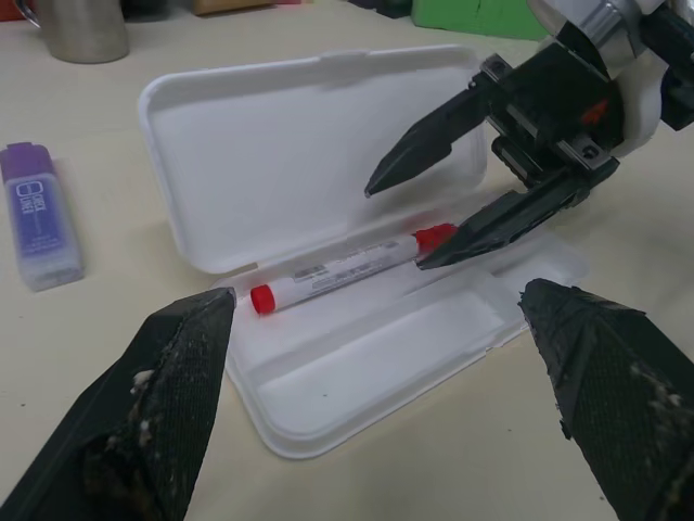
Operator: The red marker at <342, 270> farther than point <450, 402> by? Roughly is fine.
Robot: 4 cm.
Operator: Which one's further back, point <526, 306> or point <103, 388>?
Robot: Point <526, 306>.
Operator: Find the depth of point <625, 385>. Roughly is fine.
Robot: 7 cm.
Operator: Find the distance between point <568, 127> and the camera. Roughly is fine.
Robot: 19 cm.
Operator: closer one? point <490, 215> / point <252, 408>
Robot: Point <252, 408>.
